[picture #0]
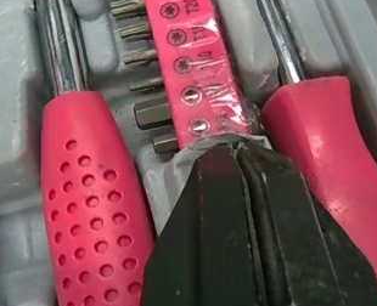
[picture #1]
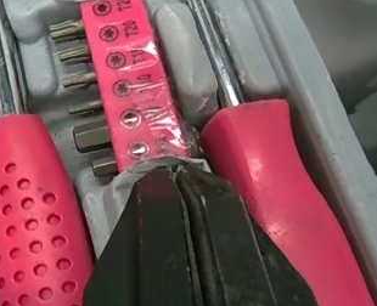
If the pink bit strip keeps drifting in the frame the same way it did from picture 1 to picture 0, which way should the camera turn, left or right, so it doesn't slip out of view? Right.
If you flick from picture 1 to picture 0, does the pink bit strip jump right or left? Right.
